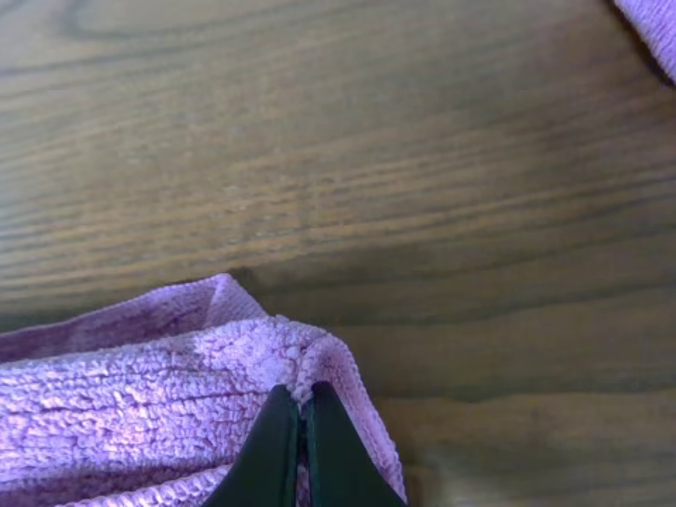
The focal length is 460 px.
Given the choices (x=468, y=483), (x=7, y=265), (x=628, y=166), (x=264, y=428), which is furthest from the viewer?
(x=7, y=265)

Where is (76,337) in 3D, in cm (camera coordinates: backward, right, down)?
(-17.4, -10.5, 3.4)

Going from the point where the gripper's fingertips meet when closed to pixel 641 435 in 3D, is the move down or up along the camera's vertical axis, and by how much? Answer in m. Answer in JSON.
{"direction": "down", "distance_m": 0.020}

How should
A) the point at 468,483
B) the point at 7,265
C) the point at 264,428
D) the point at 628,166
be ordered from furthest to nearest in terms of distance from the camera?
the point at 7,265 → the point at 628,166 → the point at 468,483 → the point at 264,428

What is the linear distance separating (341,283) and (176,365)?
0.065m

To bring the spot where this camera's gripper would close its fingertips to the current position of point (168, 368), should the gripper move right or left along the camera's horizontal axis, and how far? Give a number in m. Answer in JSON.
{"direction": "left", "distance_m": 0.046}

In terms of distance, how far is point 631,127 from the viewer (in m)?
0.176

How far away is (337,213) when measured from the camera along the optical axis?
0.594ft

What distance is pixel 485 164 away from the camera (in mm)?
179

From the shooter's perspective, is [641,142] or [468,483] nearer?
[468,483]

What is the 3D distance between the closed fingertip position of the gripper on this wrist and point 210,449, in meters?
0.066

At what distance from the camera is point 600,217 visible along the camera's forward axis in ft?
0.545

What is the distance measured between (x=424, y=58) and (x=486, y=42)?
2.6 cm

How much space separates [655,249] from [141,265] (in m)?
0.189

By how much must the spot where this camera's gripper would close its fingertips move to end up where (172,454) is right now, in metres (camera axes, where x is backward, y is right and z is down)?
(-0.052, -0.045, 0.032)

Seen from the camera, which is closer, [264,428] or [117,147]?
[264,428]

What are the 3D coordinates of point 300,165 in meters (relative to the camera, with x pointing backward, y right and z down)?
(-0.191, -0.016, -0.037)

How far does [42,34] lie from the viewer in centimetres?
24.5

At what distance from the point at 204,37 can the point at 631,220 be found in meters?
0.202

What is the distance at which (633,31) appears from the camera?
0.619ft

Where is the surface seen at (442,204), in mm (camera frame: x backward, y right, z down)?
(-176, 39, -18)

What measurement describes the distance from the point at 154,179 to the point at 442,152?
0.410 ft

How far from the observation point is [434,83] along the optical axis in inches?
7.65

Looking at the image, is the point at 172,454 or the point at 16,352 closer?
the point at 172,454

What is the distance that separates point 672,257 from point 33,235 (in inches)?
10.00

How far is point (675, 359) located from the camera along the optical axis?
5.86 inches

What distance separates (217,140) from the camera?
201 mm
